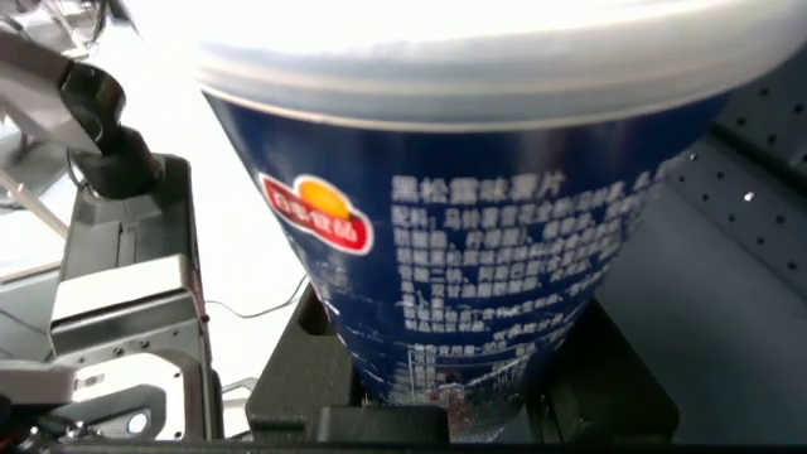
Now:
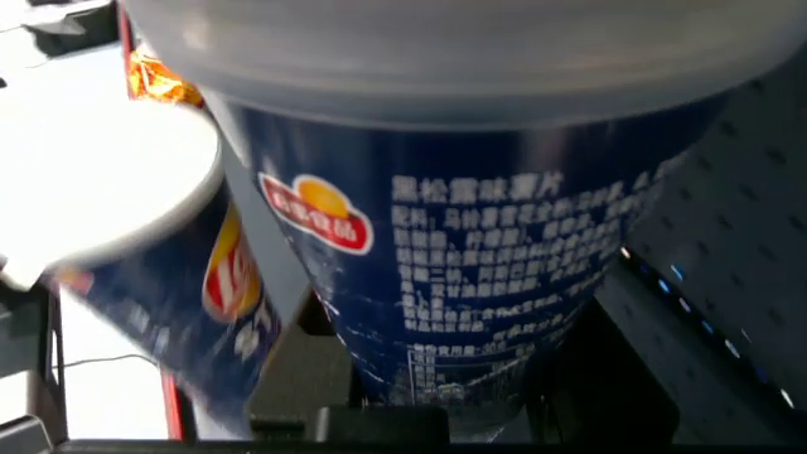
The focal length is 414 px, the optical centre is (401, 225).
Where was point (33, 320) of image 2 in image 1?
[179, 218]
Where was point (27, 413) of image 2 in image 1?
[181, 285]
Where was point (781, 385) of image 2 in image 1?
out of view
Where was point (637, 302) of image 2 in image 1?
[758, 194]
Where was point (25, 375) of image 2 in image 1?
[178, 257]
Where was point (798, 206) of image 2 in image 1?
out of view
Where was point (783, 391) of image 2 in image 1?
out of view
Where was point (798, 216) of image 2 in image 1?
out of view
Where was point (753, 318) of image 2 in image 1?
out of view
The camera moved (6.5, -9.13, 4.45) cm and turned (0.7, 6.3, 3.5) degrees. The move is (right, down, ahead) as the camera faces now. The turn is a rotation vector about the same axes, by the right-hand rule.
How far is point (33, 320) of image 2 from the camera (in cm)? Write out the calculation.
Match in image 1: (179, 218)
Lens distortion: small
Without the rotation = (179, 218) rotated by (-0.7, -6.3, -3.5) degrees = (117, 239)
Shift in x = 117 - 33 = 84 px
Pixels from centre = 117 - 401 = -284 px
Depth = (focal length · move right - pixels from centre · move ahead) / shift = (414 · 6.5 - (-284) · 4.45) / 84 = (2691 - (-1263.8)) / 84 = 3954.8 / 84 = 47.1 cm
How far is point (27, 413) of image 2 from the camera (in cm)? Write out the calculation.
Match in image 1: (181, 285)
Lens distortion: small
Without the rotation = (181, 285) rotated by (-0.7, -6.3, -3.5) degrees = (123, 310)
Shift in y = 310 - 413 = -103 px
Pixels from centre = 310 - 225 = 85 px
Depth = (focal length · move down - pixels from centre · move ahead) / shift = (414 · (-9.13) - 85 · 4.45) / (-103) = (-3779.82 - 378.25) / (-103) = -4158.07 / (-103) = 40.4 cm
